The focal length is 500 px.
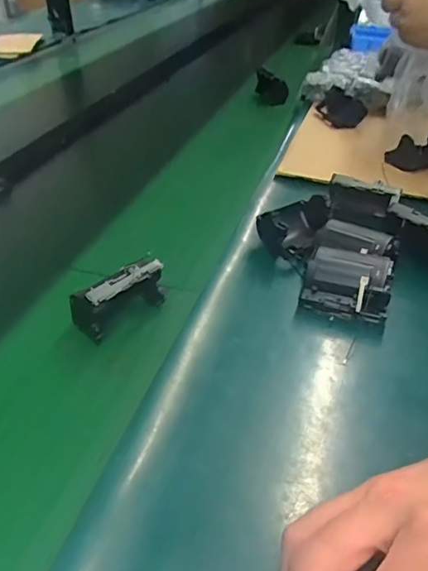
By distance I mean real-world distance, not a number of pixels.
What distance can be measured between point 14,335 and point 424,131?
601 millimetres

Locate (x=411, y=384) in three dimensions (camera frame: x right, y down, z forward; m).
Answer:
(0.141, 0.071, 0.357)

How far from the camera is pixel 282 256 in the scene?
1.529 feet

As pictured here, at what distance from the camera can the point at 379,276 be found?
0.388 m

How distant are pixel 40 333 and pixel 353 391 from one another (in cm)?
24.3

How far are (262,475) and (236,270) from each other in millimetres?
208

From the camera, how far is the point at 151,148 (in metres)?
1.391

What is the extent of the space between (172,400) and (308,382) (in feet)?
0.314

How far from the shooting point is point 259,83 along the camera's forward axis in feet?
2.792

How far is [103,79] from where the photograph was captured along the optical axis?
1.338 m

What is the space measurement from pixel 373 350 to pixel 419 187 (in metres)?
0.327

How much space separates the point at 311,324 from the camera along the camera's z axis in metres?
0.401

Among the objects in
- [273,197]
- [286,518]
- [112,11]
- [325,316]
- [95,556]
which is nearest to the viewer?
[95,556]

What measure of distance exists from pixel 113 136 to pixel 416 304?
1135mm

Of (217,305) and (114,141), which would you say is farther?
(114,141)

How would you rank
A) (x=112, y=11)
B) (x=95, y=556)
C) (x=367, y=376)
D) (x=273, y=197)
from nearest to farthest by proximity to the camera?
1. (x=95, y=556)
2. (x=367, y=376)
3. (x=273, y=197)
4. (x=112, y=11)

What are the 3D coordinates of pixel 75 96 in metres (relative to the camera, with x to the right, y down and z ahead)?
(-0.354, -0.483, 1.329)

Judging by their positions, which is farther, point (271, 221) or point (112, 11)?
point (112, 11)

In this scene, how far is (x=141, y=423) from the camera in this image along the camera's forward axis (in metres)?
0.311

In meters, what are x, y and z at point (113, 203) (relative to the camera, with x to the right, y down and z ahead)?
(-0.294, -0.238, 1.502)

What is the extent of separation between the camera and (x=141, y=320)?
41.9 cm

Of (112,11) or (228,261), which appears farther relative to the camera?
(112,11)

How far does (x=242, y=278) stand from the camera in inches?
17.77
